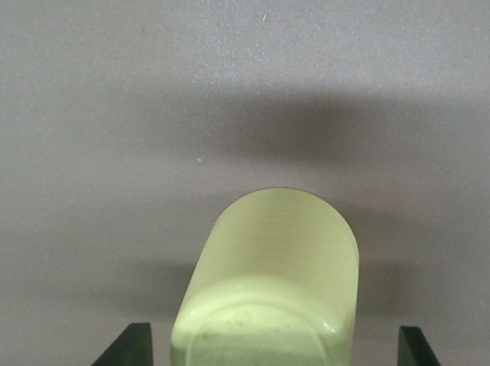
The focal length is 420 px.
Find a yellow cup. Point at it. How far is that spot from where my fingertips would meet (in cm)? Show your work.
Where the fingertips would meet: at (279, 336), depth: about 16.4 cm
Yellow cup: at (262, 333), depth: about 12.3 cm
Forward = object depth - fingertip depth = 12.3 - 16.4 = -4.1 cm
Right of the fingertips: about -0.2 cm
Down from the fingertips: about -1.6 cm
Distance = sqrt(forward^2 + right^2 + down^2) = sqrt((-4.1)^2 + (-0.2)^2 + (-1.6)^2) = 4.4 cm
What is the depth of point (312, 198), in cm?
19.4
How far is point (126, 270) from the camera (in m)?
0.213
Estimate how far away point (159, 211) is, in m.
0.205
